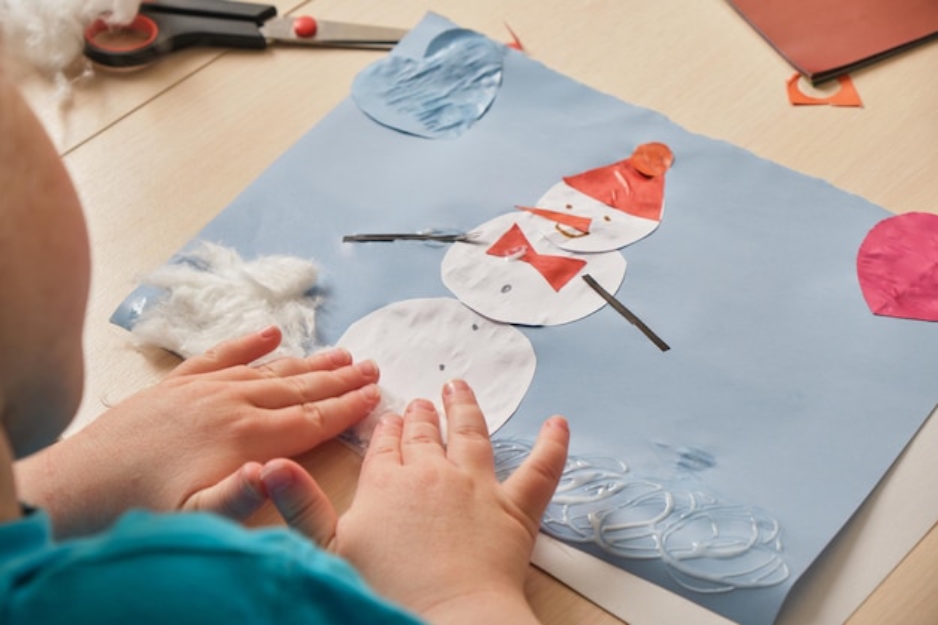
(1) So how long's the white cotton wool @ (x=230, y=302)? I need it in cm. Leave out the unit.
Solution: 8
(2) From where this photo was taken, how far away is the white cotton wool @ (x=230, y=302)? I need it in cm. Leave out the unit.
Solution: 72
(3) Estimate how far the white cotton wool @ (x=230, y=302) lies from the paper snowman @ (x=441, y=357) in the physical scene. I need it in cm. Leave out the unit.
Solution: 10
(4) Can you estimate how long the blue construction paper @ (x=433, y=86) is? I need it in cm. Leave out the unit.
Solution: 7
(5) checking depth order, the paper snowman @ (x=441, y=357) or the blue construction paper @ (x=433, y=86) nearer the camera?
Solution: paper snowman
